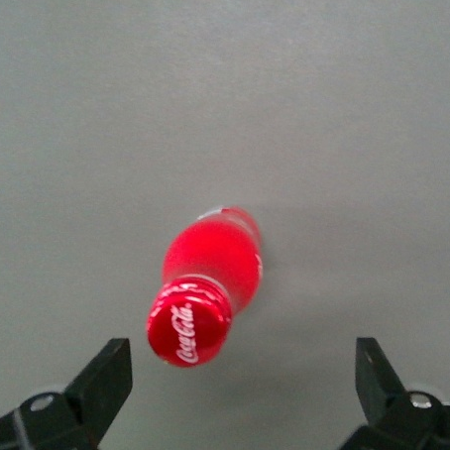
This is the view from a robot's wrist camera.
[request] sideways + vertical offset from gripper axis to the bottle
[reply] 1.1 cm left / 3.1 cm up
